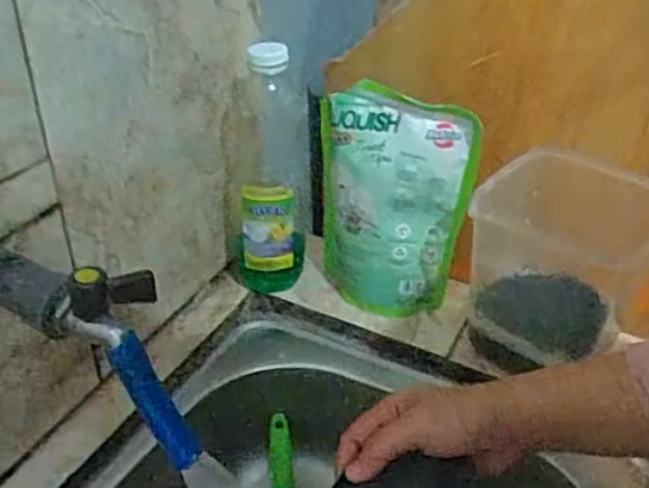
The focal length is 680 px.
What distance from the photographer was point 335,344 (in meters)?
0.630

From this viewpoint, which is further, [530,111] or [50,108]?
[530,111]

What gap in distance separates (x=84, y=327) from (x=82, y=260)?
0.163m

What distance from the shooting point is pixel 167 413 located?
357 mm

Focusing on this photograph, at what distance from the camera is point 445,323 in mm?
635

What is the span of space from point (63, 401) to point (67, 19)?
272 mm

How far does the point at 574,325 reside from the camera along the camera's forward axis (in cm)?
53.7

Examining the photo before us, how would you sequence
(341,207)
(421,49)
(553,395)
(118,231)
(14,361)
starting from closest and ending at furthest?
(553,395) → (14,361) → (118,231) → (341,207) → (421,49)

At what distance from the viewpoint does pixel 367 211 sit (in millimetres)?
584

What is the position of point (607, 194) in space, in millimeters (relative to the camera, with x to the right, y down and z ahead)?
(254, -44, 610)

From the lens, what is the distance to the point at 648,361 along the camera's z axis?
1.278 ft

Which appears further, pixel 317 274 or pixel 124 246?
pixel 317 274

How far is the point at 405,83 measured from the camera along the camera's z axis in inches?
27.89

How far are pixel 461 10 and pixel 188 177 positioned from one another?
0.307m

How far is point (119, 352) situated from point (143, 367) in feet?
0.050

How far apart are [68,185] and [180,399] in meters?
0.215

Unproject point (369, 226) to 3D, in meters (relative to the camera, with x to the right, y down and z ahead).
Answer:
(0.039, -0.015, 0.592)

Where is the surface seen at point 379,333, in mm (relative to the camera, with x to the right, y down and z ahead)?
(50, 81, 619)

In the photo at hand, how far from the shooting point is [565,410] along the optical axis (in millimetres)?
408

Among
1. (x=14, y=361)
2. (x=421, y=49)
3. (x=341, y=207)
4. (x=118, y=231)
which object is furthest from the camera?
(x=421, y=49)

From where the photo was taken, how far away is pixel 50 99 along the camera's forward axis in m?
0.418

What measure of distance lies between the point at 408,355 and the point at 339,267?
0.105 metres

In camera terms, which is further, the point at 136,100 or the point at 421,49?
the point at 421,49
